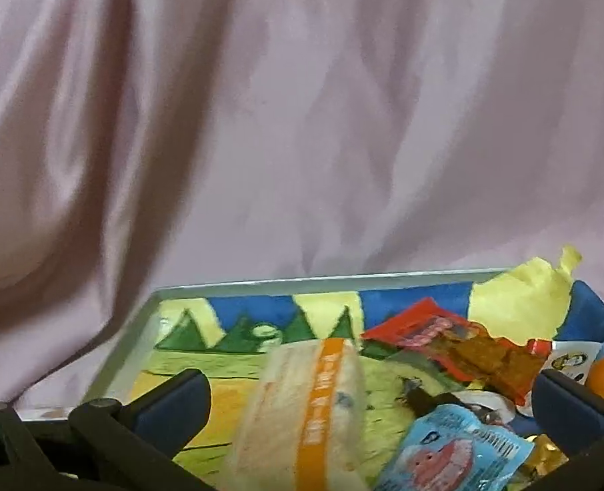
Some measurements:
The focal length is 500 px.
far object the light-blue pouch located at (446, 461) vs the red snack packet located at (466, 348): The red snack packet
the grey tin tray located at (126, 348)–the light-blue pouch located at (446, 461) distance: 9 inches
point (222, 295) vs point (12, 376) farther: Point (222, 295)
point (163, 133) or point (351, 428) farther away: Point (163, 133)
